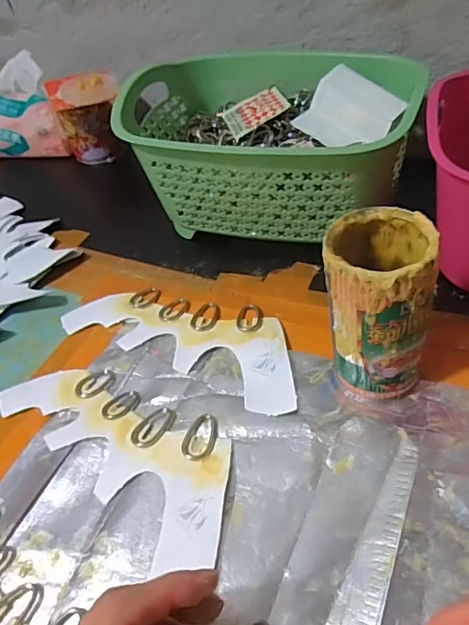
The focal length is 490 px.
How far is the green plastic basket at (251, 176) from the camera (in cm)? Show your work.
Opposite edges: (111, 122), (415, 122)
Actual span: about 29.3 cm
Span in the image = 415 - 111 = 304 px
Distance from the camera = focal length * actual span / span in the image = 490 * 29.3 / 304 = 47.2 cm
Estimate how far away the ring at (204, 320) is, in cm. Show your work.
Opposite edges: (191, 317), (220, 317)
Actual span: about 2.4 cm
Span in the image = 220 - 191 = 29 px
Distance from the camera = focal length * actual span / span in the image = 490 * 2.4 / 29 = 40.6 cm
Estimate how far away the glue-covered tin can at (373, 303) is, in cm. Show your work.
Opposite edges: (380, 207), (380, 399)
Actual span: about 12.5 cm
Span in the image = 399 - 207 = 192 px
Distance from the camera = focal length * actual span / span in the image = 490 * 12.5 / 192 = 31.9 cm
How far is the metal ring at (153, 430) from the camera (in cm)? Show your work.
Opposite edges: (134, 445), (171, 409)
Actual span: about 3.5 cm
Span in the image = sqrt((171 - 134)^2 + (445 - 409)^2) = 52 px
Distance from the camera = focal length * actual span / span in the image = 490 * 3.5 / 52 = 33.0 cm
